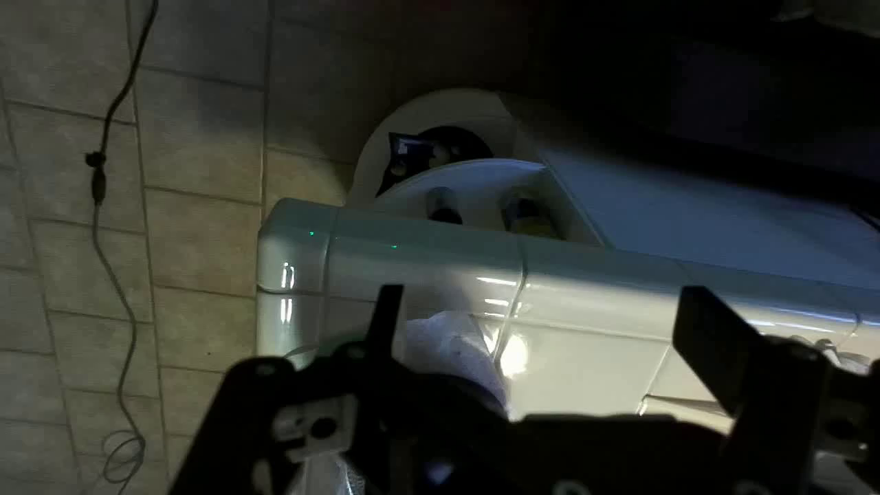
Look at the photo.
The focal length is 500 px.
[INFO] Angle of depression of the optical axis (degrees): 60
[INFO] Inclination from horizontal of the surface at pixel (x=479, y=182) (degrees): 41
